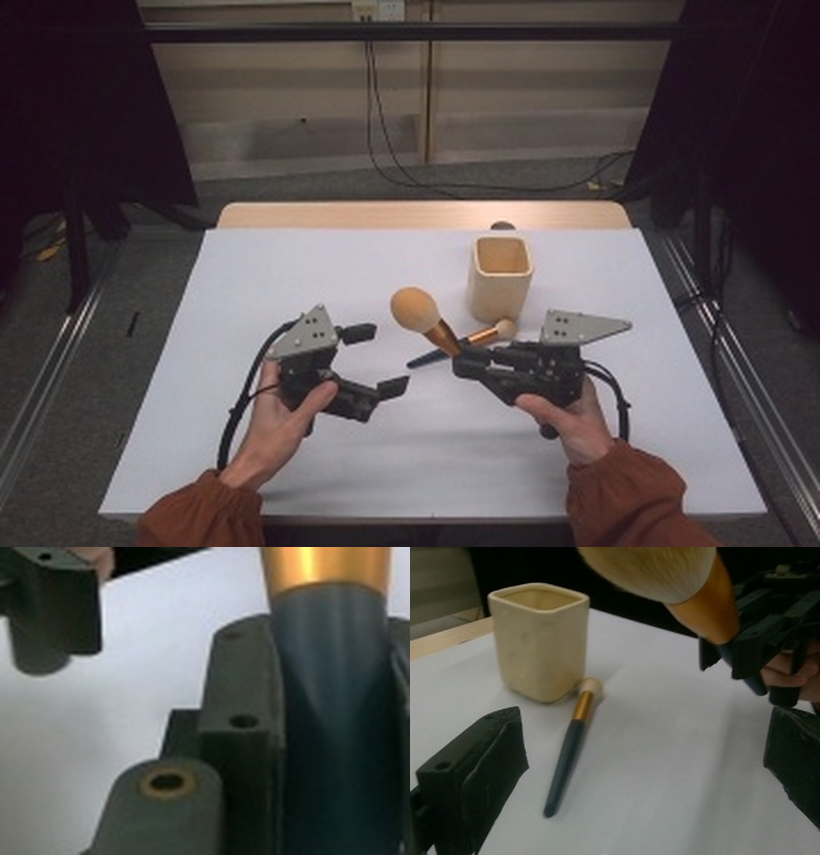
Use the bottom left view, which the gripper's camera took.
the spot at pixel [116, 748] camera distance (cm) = 35.5
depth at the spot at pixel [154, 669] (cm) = 40.9
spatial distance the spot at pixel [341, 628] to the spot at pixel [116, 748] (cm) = 28.5
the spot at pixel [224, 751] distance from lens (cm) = 6.9
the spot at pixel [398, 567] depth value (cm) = 42.9
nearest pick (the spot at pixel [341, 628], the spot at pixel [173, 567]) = spot at pixel [341, 628]
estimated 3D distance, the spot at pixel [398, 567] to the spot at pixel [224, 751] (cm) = 39.1
